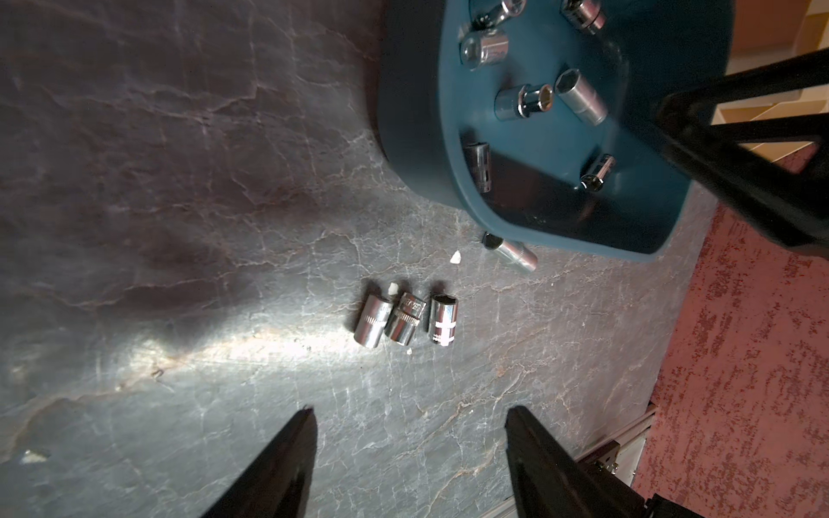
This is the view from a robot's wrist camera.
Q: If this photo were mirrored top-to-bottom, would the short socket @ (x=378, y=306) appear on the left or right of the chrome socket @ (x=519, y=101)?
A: left
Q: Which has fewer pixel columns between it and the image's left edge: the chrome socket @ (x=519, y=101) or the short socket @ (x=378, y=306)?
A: the short socket
